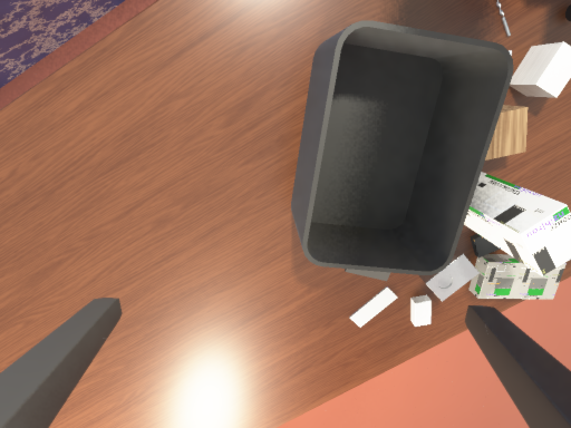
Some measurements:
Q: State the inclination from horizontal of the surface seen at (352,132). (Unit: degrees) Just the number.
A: 0
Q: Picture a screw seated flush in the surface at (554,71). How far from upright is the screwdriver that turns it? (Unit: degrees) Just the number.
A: 0
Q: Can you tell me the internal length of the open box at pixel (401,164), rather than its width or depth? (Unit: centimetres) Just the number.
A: 24.6
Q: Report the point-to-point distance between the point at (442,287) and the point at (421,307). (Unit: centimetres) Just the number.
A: 5.0
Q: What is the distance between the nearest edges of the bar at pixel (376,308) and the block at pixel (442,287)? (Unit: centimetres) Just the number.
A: 5.0
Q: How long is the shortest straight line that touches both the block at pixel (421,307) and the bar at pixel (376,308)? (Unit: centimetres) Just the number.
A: 2.4
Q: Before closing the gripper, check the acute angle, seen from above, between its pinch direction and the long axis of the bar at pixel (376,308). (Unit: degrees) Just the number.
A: 44
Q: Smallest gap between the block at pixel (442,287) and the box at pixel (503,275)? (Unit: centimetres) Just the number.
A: 1.1
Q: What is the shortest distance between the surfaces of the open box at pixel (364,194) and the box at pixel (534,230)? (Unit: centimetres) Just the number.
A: 2.4
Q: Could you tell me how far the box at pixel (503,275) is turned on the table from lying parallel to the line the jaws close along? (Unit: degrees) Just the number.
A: 3
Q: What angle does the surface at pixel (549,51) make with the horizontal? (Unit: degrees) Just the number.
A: 89
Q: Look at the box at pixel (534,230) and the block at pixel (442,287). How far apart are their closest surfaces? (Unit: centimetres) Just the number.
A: 5.5
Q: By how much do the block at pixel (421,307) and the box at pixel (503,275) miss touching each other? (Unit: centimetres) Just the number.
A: 7.3
